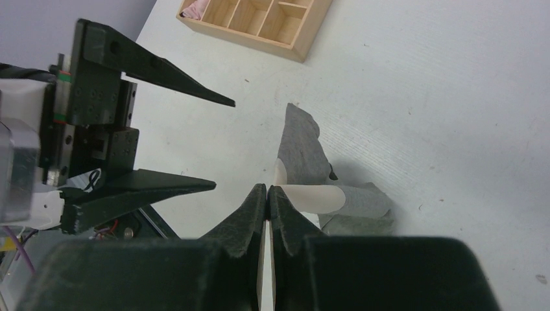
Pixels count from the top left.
[request] Could you check which is nearer to the camera, the spot at pixel (495, 108) or the spot at pixel (159, 107)?
[reply] The spot at pixel (495, 108)
[request] Depth reading at the spot at pixel (152, 128)?
[reply] 0.67 m
[request] Is the distance from the camera to the spot at pixel (220, 114) greater than the distance to the spot at pixel (19, 154)? (Y/N)
[reply] Y
